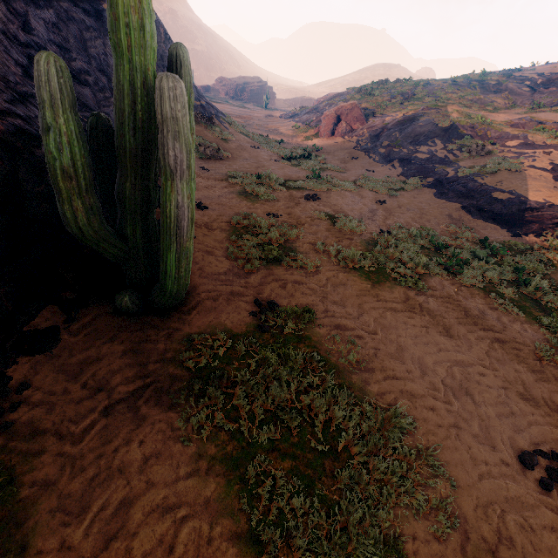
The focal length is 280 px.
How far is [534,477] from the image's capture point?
10.5ft

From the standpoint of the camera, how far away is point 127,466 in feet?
8.18

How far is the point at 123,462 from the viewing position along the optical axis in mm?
2506

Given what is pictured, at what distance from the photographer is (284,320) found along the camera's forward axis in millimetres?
4680

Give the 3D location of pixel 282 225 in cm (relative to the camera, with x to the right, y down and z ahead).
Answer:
(11, -154, 802)

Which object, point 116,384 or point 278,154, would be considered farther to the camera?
point 278,154

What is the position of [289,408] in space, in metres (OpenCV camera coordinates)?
(0.12, 1.57, 3.39)

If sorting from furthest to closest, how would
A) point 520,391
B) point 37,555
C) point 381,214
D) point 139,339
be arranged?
1. point 381,214
2. point 520,391
3. point 139,339
4. point 37,555

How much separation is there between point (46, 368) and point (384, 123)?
25.2 meters

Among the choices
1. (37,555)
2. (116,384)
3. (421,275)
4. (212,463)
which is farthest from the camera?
(421,275)

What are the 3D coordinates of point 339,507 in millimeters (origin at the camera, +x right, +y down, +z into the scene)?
(571, 2158, 2631)

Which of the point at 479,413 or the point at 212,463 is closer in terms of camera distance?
the point at 212,463

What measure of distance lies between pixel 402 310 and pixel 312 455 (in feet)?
11.6

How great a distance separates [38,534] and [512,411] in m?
5.42

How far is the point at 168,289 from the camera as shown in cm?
361

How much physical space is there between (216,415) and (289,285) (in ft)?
9.73

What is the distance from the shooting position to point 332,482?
2811 millimetres

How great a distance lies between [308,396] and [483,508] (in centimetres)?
205

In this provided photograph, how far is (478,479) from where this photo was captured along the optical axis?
122 inches

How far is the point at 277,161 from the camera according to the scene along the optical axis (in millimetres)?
15219

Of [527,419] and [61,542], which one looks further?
[527,419]

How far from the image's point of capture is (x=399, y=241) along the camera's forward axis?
340 inches

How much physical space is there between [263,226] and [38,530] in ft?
21.5
